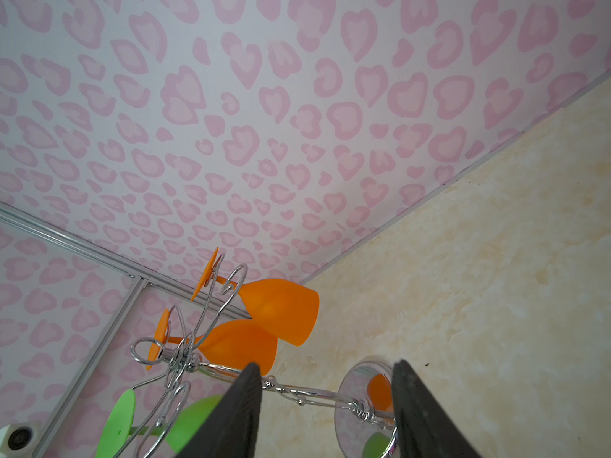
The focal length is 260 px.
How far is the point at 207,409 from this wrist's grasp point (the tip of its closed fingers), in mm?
342

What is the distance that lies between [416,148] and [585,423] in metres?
0.44

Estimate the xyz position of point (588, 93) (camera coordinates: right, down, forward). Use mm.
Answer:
(451, -202, 377)

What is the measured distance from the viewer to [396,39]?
40.3cm

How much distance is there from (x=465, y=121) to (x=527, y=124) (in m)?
0.11

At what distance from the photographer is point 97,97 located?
21.41 inches

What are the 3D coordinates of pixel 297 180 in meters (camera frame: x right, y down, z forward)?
(-0.017, -0.106, 0.606)

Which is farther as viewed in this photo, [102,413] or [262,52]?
[102,413]

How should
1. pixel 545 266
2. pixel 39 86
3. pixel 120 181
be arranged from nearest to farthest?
pixel 545 266
pixel 39 86
pixel 120 181

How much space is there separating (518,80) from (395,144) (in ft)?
0.71

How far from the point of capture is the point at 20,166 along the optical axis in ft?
2.22

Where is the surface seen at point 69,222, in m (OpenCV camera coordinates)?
(-0.672, -0.018, 0.787)

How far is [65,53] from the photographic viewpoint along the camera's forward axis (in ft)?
1.63

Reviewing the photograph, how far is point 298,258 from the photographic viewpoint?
0.79 m

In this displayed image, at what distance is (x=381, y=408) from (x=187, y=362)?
0.990 ft

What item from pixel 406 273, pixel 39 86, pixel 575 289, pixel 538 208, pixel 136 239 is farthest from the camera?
pixel 136 239

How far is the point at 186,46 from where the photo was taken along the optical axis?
0.46m

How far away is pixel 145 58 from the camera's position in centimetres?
48.4

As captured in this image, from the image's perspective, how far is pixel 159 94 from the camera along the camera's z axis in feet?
1.72

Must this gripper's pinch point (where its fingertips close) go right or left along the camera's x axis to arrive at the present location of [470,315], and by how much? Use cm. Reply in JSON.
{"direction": "right", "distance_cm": 24.3}

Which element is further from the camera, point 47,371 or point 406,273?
point 47,371

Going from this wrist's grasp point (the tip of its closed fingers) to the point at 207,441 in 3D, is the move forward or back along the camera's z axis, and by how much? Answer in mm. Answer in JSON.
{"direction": "back", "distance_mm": 31}

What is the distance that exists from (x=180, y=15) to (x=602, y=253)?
0.67m

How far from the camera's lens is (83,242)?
2.715 ft

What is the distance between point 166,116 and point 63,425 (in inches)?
28.44

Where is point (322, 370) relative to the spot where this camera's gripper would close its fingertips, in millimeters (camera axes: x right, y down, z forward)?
(33, 240, 465)
